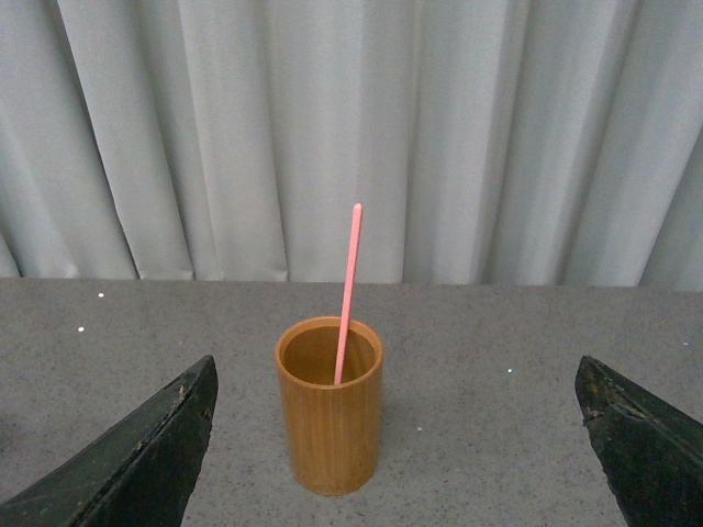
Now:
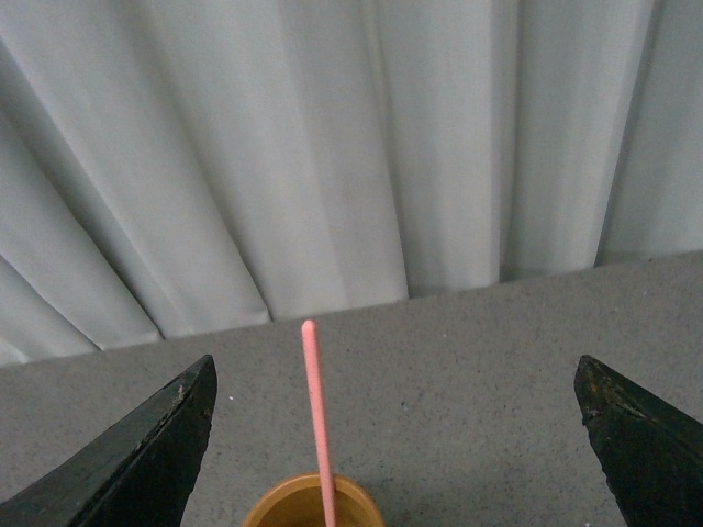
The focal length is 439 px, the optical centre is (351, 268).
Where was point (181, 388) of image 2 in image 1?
on the gripper
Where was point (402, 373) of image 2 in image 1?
[391, 325]
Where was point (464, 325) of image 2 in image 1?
[444, 303]
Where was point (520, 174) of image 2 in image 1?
[503, 199]
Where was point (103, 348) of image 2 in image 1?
[142, 277]
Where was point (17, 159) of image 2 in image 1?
[145, 101]
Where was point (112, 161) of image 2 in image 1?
[217, 114]
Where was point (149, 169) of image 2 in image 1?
[240, 127]
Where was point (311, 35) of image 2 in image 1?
[378, 58]
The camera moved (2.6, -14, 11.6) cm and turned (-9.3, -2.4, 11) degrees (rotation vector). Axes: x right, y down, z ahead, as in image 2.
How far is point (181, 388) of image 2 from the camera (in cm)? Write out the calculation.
Same point in image 1: it moves with the camera, so can't triangulate
Depth ≈ 8.5 cm
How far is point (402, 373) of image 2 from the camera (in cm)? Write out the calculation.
Same point in image 1: (391, 325)
Lens distortion: small
With the camera's turn undone = (391, 325) rotated by (9.3, 2.4, -11) degrees = (413, 244)
Disparity in y = 244 - 373 = -129 px
Pixels from centre = 244 - 268 = -24 px
Depth = (focal length · move down - pixels from centre · move ahead) / disparity = (439 · (-14) - (-24) · 11.6) / (-129) = (-6146 - (-278.4)) / (-129) = -5867.6 / (-129) = 45.5 cm
